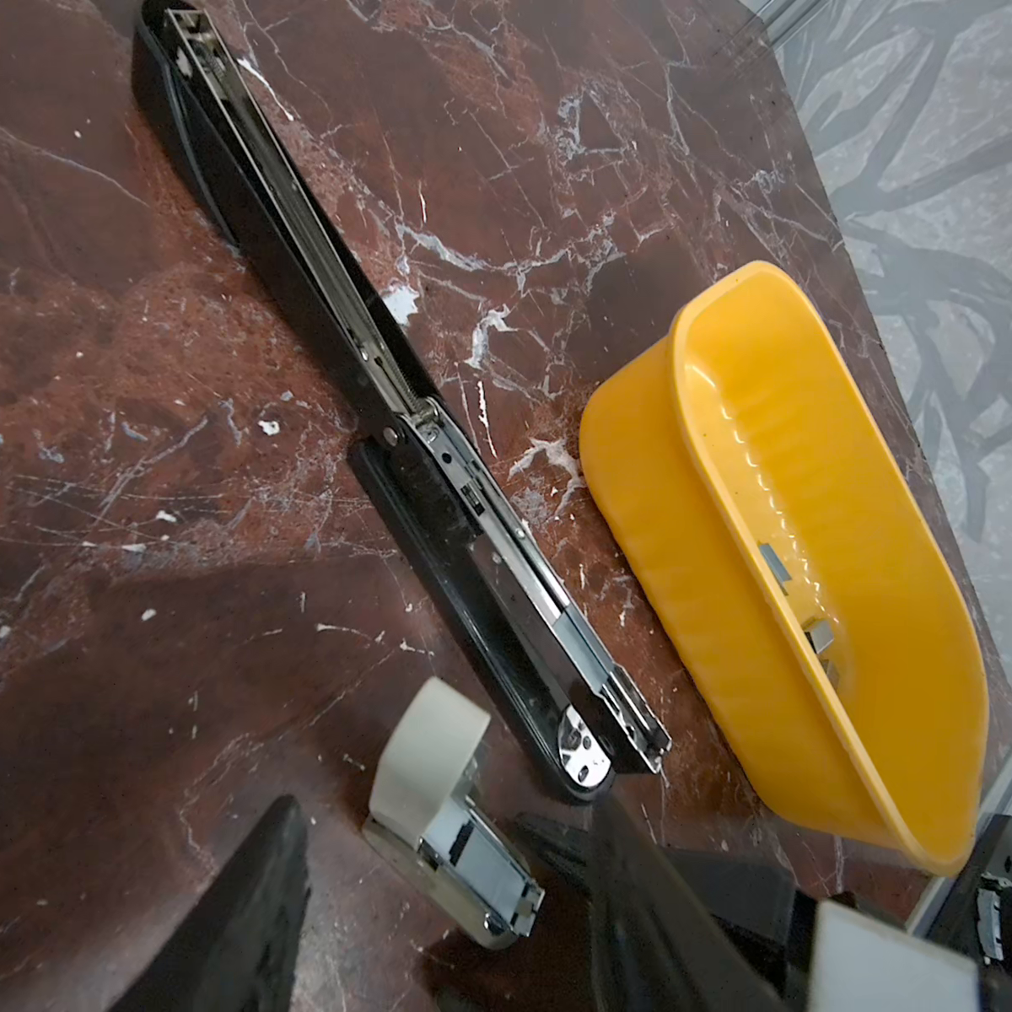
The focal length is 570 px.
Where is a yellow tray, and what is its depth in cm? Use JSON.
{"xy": [745, 479], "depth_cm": 33.6}
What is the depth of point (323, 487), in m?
0.19
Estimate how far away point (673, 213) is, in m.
0.38
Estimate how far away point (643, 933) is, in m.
0.07
